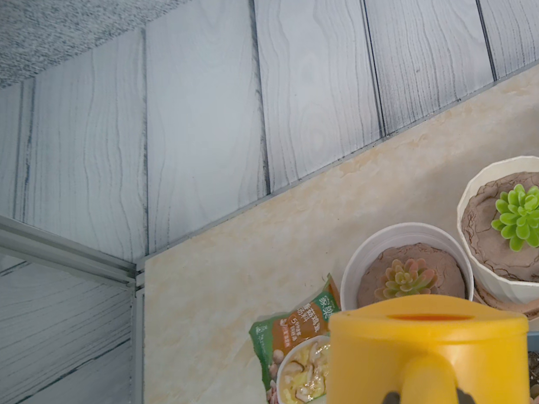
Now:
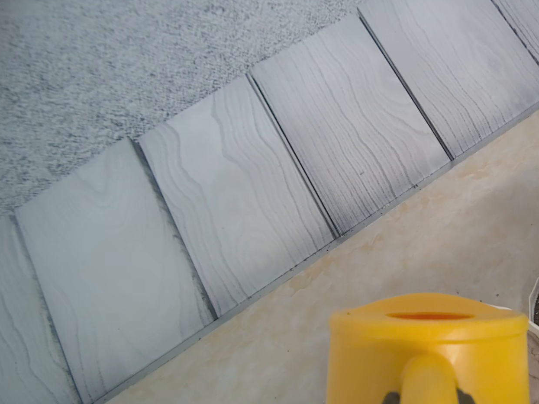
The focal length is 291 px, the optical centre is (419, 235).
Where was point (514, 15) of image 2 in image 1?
out of view
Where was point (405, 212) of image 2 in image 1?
[449, 118]
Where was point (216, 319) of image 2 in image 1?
[269, 194]
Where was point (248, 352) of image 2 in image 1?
[302, 218]
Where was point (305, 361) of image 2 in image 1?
[353, 227]
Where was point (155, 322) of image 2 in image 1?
[222, 178]
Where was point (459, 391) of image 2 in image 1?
on the gripper
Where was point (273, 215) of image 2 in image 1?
[337, 95]
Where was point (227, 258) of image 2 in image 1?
[292, 129]
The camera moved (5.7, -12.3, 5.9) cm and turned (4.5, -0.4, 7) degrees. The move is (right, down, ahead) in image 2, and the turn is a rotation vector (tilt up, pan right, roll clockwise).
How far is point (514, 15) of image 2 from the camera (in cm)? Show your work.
Match in image 1: out of view, so can't triangulate
Depth ≈ 40.2 cm
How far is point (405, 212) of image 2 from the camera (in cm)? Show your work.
Match in image 1: (449, 118)
Lens distortion: small, but non-square pixels can throw off triangulation
Depth ≈ 46.6 cm
